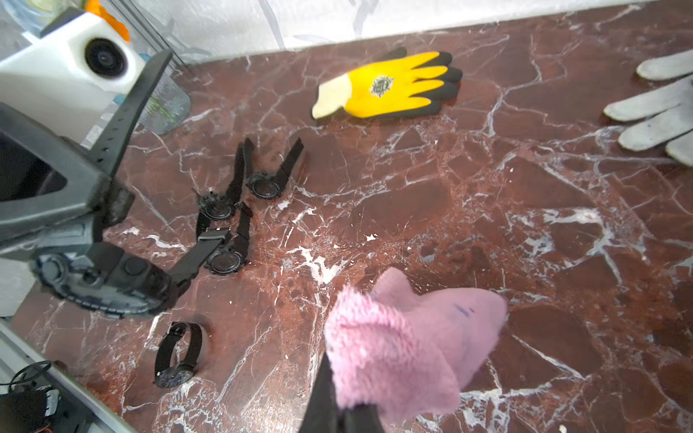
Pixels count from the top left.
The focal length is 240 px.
**Question:** Range to the fluffy pink terry cloth located at [405, 348]? Give it in centimeters. Leave out the unit.
**Answer:** 8.0

**Question:** Would you say the point at [279, 210] is behind the matt black watch located at [100, 281], depth-wise, from the camera's view? Return a boolean.
**Answer:** True

**Question:** What's nearer the camera in this picture, the point at [380, 118] or the point at [384, 238]?
**Answer:** point at [384, 238]

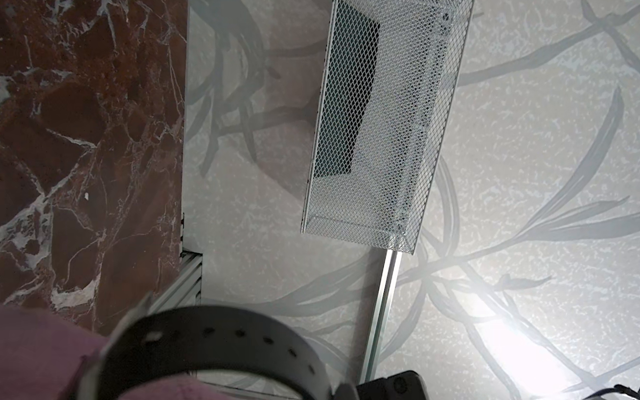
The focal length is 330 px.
**Question:** Range to the point at [403, 141]? Give it in centimeters. Leave out the unit.
**Answer:** 55.3

**Question:** Would you say the point at [602, 347] is behind the point at [353, 33], depth-wise, from the camera's view? Return a boolean.
**Answer:** True

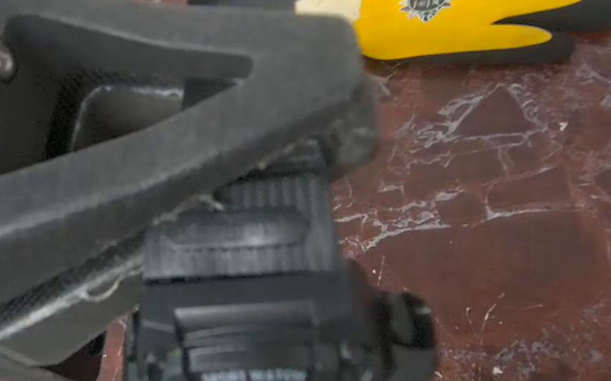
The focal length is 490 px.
**Question:** Range to the point at [83, 354]? Give it in centimeters. Leave out the unit.
**Answer:** 10.9

**Question:** Would you say the point at [489, 22] is behind the point at [471, 254], depth-wise, from the camera's view? Return a boolean.
**Answer:** True

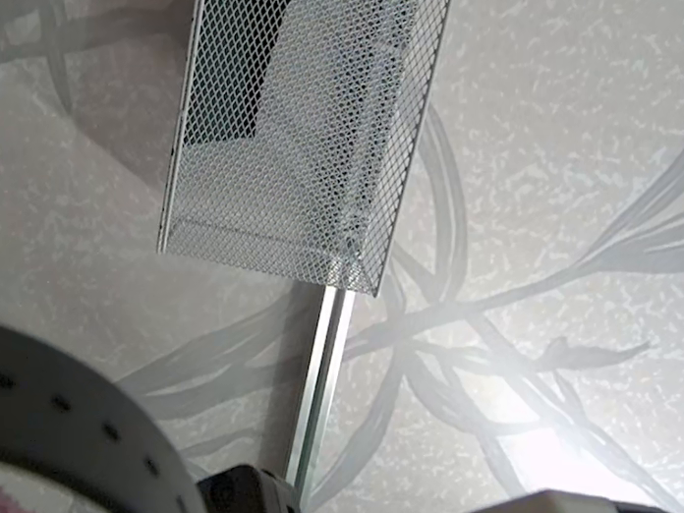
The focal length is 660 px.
**Question:** Range to the point at [387, 42]? Give it in centimeters. Leave out the unit.
**Answer:** 56.1

